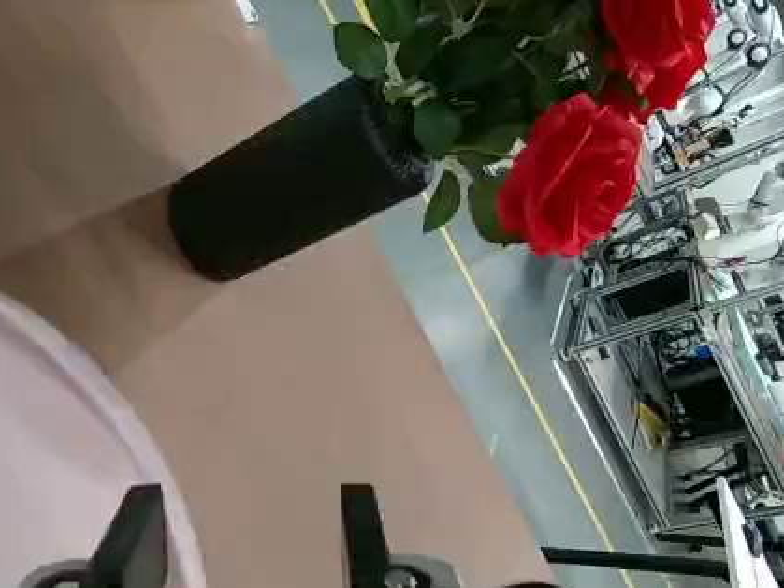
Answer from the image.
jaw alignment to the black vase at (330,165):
Right: 3 centimeters, up: 8 centimeters
